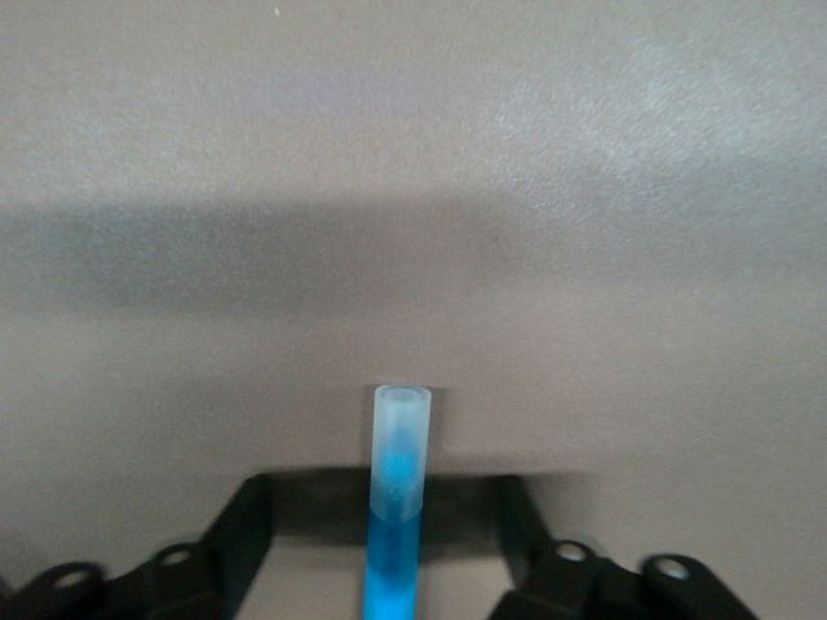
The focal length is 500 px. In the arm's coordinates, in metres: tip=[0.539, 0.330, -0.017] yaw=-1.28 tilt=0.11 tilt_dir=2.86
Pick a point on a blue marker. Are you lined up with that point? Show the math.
Blue marker: at (397, 518)
Spot straight below the gripper: (383, 493)
Error right in the picture ≈ 0.007 m
Error up in the picture ≈ 0.007 m (measured parallel to the ground, though from here the point appears below the landing spot)
Picture right, in the arm's axes = (cos(yaw), sin(yaw)) = (cos(-1.28), sin(-1.28)) = (0.287, -0.958)
Picture up, in the arm's axes = (-sin(yaw), cos(yaw)) = (0.958, 0.287)
Move = error right × picture right + error up × picture up = 0.007 × (0.287, -0.958) + 0.007 × (0.958, 0.287) = (0.009, -0.005) m
New position = tip + move = (0.539, 0.330) + (0.009, -0.005) = (0.548, 0.325) m
Distance to move = √(0.009² + (-0.005)²) = 0.010 m
Lined up (within 0.02 m)? 0.010 < 0.02, so yes
